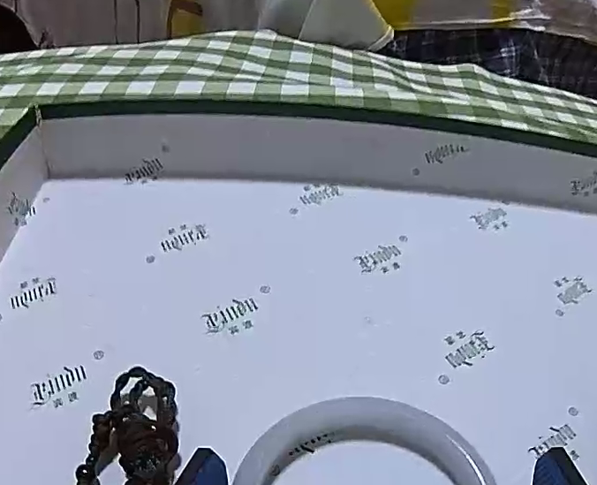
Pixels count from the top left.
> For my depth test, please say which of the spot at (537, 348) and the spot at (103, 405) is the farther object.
the spot at (537, 348)
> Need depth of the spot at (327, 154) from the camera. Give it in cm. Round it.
Maybe 23cm.
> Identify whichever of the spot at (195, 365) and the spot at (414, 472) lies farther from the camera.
The spot at (195, 365), by depth.
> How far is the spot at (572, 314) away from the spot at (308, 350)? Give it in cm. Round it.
My estimate is 10cm.
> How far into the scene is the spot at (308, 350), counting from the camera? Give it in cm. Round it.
About 17cm from the camera.
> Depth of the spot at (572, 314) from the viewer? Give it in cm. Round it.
Estimated at 19cm.
